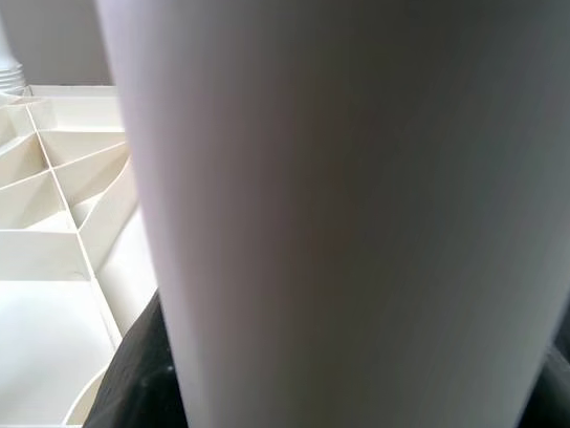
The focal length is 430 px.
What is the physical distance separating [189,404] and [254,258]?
0.092 feet

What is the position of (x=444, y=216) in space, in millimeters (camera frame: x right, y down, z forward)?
(18, 0, 48)

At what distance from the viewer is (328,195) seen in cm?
4.7

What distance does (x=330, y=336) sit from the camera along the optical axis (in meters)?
0.055

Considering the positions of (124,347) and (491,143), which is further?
(124,347)

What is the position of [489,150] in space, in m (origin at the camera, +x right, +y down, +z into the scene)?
(0.022, -0.007, 0.045)

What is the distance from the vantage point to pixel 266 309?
5.4 centimetres

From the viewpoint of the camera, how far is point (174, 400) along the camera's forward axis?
6.3cm

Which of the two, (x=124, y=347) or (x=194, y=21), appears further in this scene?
(x=124, y=347)

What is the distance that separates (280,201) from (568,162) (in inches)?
1.30

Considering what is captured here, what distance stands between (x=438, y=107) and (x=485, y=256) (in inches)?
0.77

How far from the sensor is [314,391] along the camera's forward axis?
0.059 metres

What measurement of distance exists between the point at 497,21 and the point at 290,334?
0.042 metres

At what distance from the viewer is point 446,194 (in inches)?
1.84

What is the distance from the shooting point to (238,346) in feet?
0.189

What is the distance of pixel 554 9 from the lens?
4.0 cm

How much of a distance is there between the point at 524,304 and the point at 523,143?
23mm

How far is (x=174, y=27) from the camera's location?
0.043 m

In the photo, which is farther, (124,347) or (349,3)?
(124,347)

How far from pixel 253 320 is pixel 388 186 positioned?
25 mm

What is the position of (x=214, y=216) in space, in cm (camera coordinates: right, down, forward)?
(-0.9, 0.0, 5.1)
